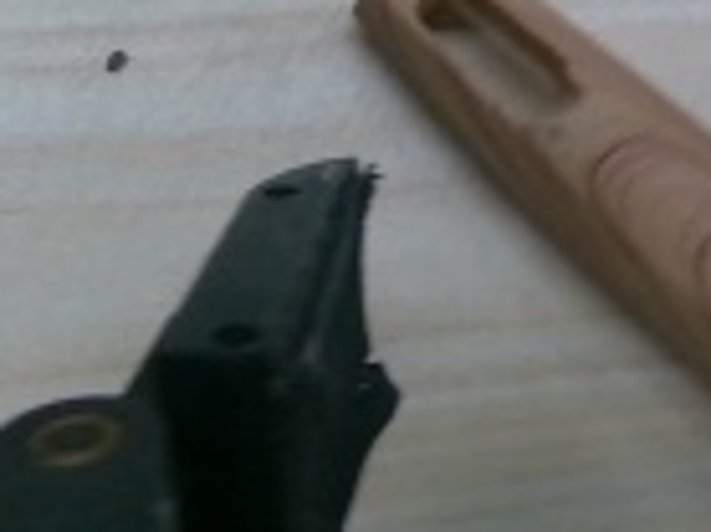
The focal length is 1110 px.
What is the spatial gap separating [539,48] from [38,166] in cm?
6.5

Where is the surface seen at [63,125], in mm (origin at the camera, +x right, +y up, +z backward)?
(-36, 18, -144)

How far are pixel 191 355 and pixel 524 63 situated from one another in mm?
84

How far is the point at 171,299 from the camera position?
144 millimetres

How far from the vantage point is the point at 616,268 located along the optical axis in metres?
0.138

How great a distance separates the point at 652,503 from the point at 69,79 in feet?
0.306

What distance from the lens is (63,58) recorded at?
145 mm

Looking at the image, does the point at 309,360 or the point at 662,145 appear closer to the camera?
the point at 309,360

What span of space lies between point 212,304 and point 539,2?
0.076m

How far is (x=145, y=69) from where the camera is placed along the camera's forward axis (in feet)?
0.477

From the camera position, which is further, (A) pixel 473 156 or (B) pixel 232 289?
(A) pixel 473 156

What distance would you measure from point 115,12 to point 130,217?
2.7cm

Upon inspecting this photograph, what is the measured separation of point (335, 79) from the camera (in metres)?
0.147

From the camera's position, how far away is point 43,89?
5.68 inches

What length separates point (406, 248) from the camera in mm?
146

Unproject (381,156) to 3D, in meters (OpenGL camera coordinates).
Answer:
(0.004, 0.015, -0.147)

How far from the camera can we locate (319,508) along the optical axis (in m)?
0.082

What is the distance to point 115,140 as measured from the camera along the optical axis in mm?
145

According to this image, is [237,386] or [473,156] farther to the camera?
[473,156]

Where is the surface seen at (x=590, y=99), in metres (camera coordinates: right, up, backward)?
(0.030, 0.021, -0.136)
